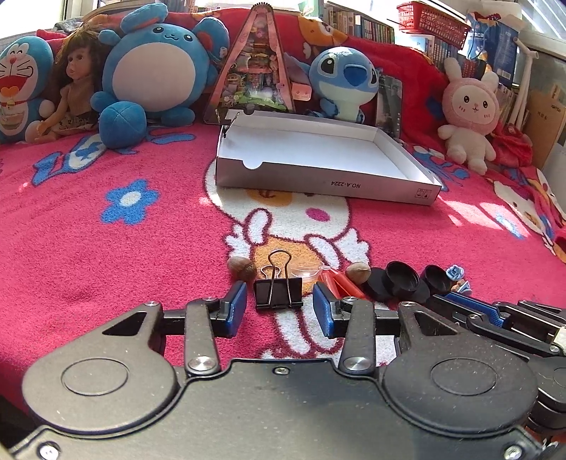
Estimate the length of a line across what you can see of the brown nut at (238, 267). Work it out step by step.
Actual size ≈ 2.2 cm
Opposite edges: (227, 264), (257, 273)
Apparent size = √((257 - 227)² + (273 - 264)²) = 31 px
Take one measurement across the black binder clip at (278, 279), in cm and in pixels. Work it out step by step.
Actual size ≈ 3.2 cm
Opposite edges: (256, 280), (301, 278)
Apparent size = √((301 - 256)² + (280 - 278)²) = 45 px
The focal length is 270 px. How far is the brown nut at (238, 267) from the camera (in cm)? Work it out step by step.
Distance from the camera = focal length × actual size / apparent size = 270 × 2.2 / 31 = 19.2 cm
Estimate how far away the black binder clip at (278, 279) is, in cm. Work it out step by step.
Distance from the camera = focal length × actual size / apparent size = 270 × 3.2 / 45 = 19.2 cm
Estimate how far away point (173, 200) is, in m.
0.255
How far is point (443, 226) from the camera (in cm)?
30.2
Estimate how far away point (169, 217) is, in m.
0.235
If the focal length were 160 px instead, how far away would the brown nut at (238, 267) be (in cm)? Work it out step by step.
Distance from the camera = focal length × actual size / apparent size = 160 × 2.2 / 31 = 11.4 cm
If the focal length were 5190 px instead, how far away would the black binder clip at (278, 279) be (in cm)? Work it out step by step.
Distance from the camera = focal length × actual size / apparent size = 5190 × 3.2 / 45 = 369.1 cm
